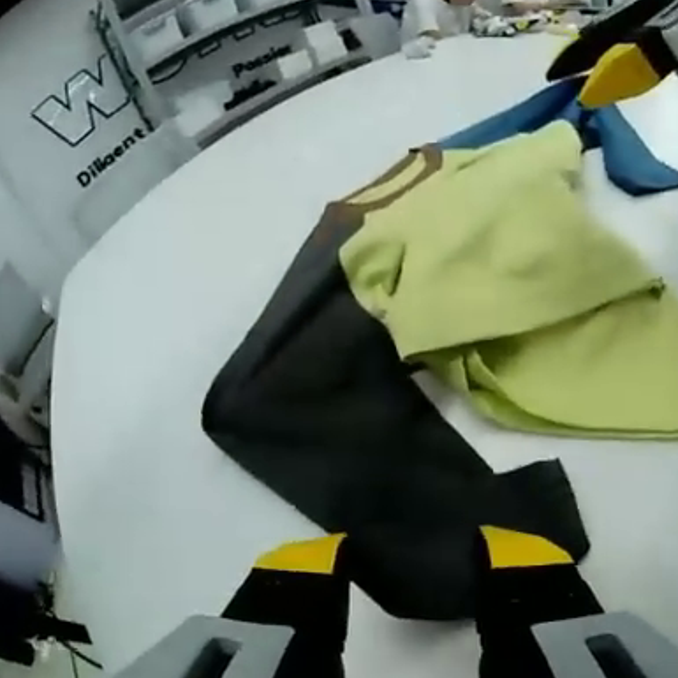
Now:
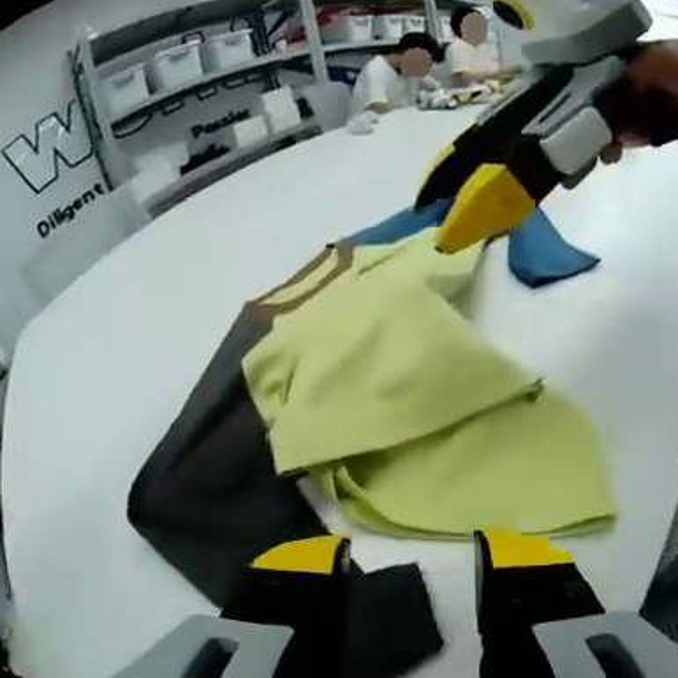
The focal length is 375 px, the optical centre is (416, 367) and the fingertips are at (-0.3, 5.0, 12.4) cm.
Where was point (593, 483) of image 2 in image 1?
out of view
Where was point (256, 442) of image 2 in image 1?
[365, 330]
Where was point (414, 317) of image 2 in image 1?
[537, 203]
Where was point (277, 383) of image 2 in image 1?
[380, 273]
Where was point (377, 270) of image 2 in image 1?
[477, 166]
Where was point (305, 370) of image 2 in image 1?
[417, 255]
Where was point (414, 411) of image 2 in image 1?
[552, 292]
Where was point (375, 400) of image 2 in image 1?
[509, 280]
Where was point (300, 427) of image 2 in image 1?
[421, 310]
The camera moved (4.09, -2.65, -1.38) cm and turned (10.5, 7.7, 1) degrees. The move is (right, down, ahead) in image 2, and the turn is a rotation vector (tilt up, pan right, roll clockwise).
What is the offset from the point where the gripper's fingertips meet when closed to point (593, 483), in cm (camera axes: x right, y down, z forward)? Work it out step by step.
Match in image 1: out of view, so can't triangulate
Depth: about 17.6 cm
Right of the camera: about 9.4 cm
Down from the camera: about 6.2 cm
Offset = (right, down, depth) - fingertips = (9.4, 6.2, 17.6) - (-0.3, 5.0, 12.4) = (9.7, 1.2, 5.2) cm
Between the fingers? no
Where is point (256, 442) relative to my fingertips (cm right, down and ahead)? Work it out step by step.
Match in image 1: (365, 330)
Lens distortion: too large to triangulate
Depth: about 21.7 cm
Right of the camera: about -10.1 cm
Down from the camera: about 4.7 cm
Offset = (right, down, depth) - fingertips = (-10.1, 4.7, 21.7) - (-0.3, 5.0, 12.4) = (-9.8, -0.3, 9.3) cm
Between the fingers? no
